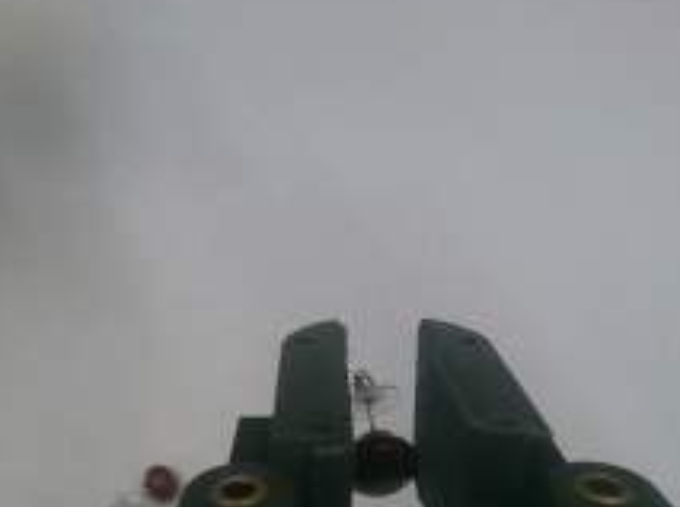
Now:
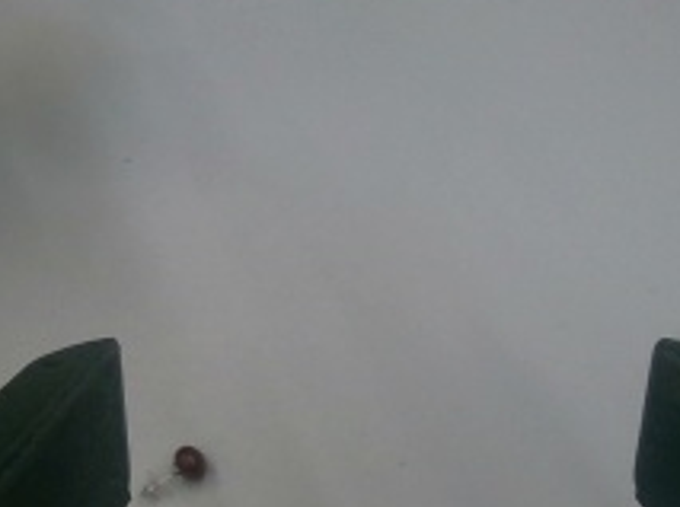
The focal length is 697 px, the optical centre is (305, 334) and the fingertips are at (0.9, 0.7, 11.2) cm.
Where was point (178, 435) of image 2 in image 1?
[150, 454]
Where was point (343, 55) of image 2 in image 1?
[347, 52]
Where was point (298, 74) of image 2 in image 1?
[300, 71]
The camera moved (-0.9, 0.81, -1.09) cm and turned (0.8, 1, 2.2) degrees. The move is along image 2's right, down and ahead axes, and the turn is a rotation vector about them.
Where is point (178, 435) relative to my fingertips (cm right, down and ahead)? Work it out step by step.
Match in image 1: (150, 454)
Lens distortion: small
Corrected for the turn = (150, 454) rotated by (-0.8, -1, -2.2) degrees = (142, 471)
Disparity in x = 142 - 178 = -36 px
Pixels from centre = 142 - 305 = -163 px
Depth = (focal length * move right - pixels from centre * move ahead) / disparity = (697 * (-0.9) - (-163) * (-1.09)) / (-36) = (-627.3 - 177.67) / (-36) = -804.97 / (-36) = 22.4 cm
Right of the camera = (x - centre x) * depth / focal length = (178 - 305) * 22.4 / 697 = -4.1 cm
Down from the camera = (y - centre y) * depth / focal length = (435 - 334) * 22.4 / 697 = 3.2 cm
Offset = (right, down, depth) - fingertips = (-4.1, 3.2, 22.4) - (0.9, 0.7, 11.2) = (-5.0, 2.5, 11.2) cm
Between the fingers? no
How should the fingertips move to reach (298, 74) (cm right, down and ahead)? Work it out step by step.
Match in image 1: (300, 71)
Lens distortion: small
Corrected for the turn = (300, 71) rotated by (-0.8, -1, -2.2) degrees = (278, 83)
Disparity in x = 278 - 298 = -20 px
Pixels from centre = 278 - 305 = -27 px
Depth = (focal length * move right - pixels from centre * move ahead) / disparity = (697 * (-0.9) - (-27) * (-1.09)) / (-20) = (-627.3 - 29.43) / (-20) = -656.73 / (-20) = 32.8 cm
Right of the camera = (x - centre x) * depth / focal length = (298 - 305) * 32.8 / 697 = -0.3 cm
Down from the camera = (y - centre y) * depth / focal length = (74 - 334) * 32.8 / 697 = -12.2 cm
Offset = (right, down, depth) - fingertips = (-0.3, -12.2, 32.8) - (0.9, 0.7, 11.2) = (-1.2, -12.9, 21.6) cm
Between the fingers? no
